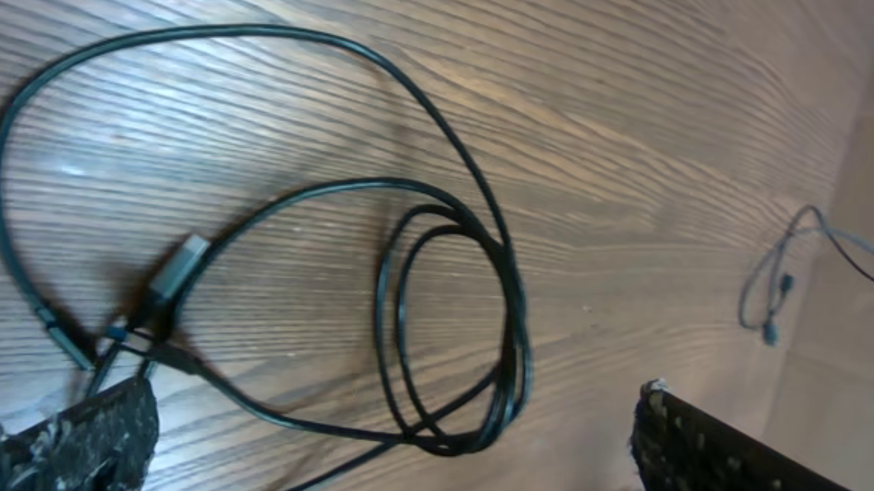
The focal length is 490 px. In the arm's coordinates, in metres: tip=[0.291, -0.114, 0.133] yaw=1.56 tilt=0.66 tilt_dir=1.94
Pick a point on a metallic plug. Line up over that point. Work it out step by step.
Metallic plug: at (177, 271)
Spot straight below the gripper: (201, 251)
Gap right in the image ≈ -0.011 m
Gap up in the image ≈ -0.006 m
Image right, in the arm's axes = (cos(yaw), sin(yaw)) = (cos(1.56), sin(1.56)) = (0.011, 1.000)
Image up, in the arm's axes = (-sin(yaw), cos(yaw)) = (-1.000, 0.011)
Move = gap right × image right + gap up × image up = -0.011 × (0.011, 1.000) + (-0.006) × (-1.000, 0.011) = (0.006, -0.011) m
Target = tip + move = (0.291, -0.114) + (0.006, -0.011) = (0.297, -0.125) m
Distance to move = √(0.006² + (-0.011)²) = 0.013 m
Already lined up (within 0.02 m)? 0.013 < 0.02, so yes
